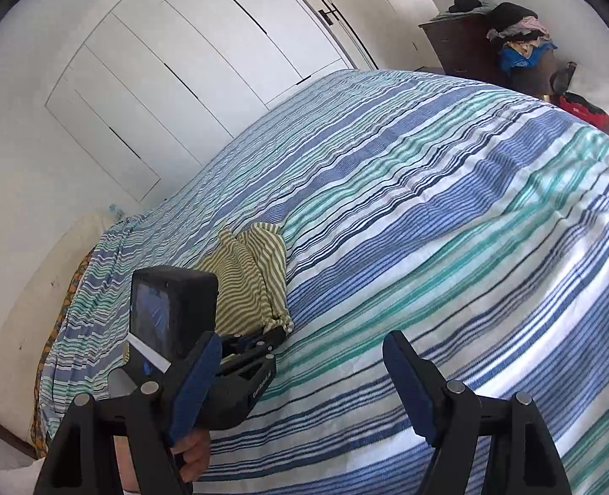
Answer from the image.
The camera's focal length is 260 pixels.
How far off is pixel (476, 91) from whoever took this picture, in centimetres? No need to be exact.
29 cm.
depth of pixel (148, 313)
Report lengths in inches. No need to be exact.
5 in.
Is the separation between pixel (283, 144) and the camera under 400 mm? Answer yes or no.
No.
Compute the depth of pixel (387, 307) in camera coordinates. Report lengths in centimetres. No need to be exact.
18 cm.
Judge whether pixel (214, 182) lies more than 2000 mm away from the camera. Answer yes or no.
No.
